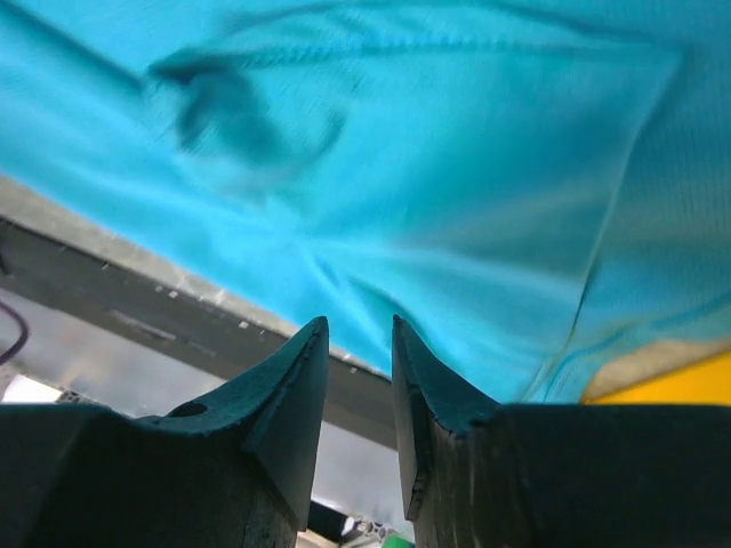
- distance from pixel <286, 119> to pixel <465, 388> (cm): 11.4
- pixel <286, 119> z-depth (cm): 15.8
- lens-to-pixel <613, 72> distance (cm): 11.0
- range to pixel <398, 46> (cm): 12.4
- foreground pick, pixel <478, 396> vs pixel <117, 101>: pixel <478, 396>
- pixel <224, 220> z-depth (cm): 21.6
